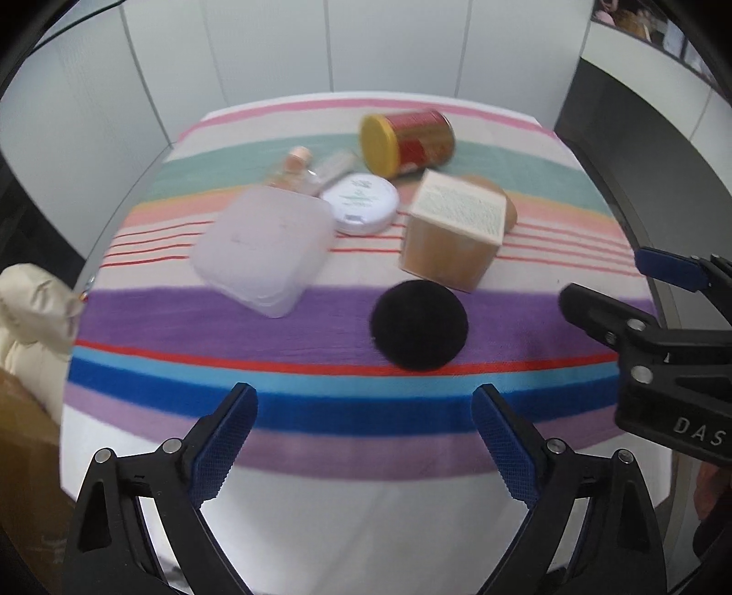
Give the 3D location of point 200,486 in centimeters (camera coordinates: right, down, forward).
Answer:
(-4.8, 5.2, 6.0)

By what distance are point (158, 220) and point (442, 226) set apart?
0.836 feet

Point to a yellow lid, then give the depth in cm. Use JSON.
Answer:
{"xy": [379, 146], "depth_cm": 19.0}

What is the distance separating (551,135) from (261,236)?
16.98 inches

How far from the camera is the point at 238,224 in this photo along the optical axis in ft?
0.54

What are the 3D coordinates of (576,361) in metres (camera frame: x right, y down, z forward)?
(0.144, 0.035, 0.147)

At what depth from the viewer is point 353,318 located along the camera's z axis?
0.16 m

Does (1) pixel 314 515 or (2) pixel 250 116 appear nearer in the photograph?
(1) pixel 314 515

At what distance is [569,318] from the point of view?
0.341 ft

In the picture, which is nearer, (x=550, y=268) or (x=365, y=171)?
(x=550, y=268)

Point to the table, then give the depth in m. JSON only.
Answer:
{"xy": [348, 527], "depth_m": 0.112}

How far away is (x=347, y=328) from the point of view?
161 mm

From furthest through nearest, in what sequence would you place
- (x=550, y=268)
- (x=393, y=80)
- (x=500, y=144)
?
(x=393, y=80)
(x=500, y=144)
(x=550, y=268)

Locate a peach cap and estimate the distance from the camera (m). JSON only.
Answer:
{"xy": [300, 155], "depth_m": 0.207}

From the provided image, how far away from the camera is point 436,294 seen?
0.16 meters

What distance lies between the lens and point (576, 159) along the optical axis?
268 millimetres

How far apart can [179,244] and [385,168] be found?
0.586ft

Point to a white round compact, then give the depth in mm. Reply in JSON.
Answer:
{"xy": [359, 204], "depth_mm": 184}

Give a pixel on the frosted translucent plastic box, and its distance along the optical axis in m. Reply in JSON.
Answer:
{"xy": [266, 252], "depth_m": 0.155}

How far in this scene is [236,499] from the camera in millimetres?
116

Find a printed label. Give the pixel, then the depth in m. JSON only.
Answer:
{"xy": [460, 203], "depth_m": 0.136}

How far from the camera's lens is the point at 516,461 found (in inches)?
2.77

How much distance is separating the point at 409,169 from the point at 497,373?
0.16 m
